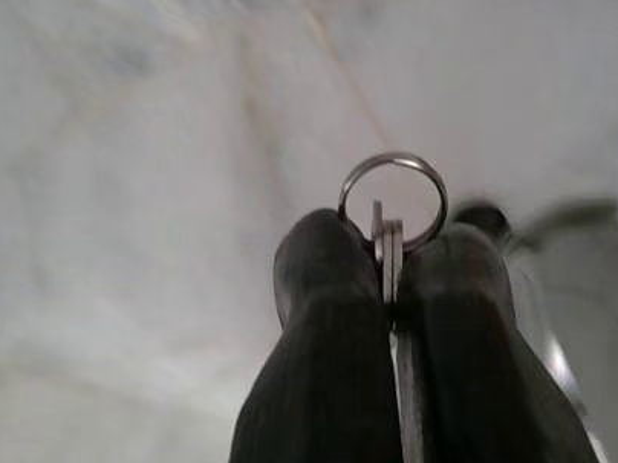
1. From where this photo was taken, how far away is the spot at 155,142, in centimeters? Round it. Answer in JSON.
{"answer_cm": 65}
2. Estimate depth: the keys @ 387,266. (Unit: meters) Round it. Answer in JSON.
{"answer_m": 0.09}
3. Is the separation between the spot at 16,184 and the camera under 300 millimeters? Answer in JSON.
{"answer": false}
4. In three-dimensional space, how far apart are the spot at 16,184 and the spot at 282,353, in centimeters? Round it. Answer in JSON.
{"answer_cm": 68}
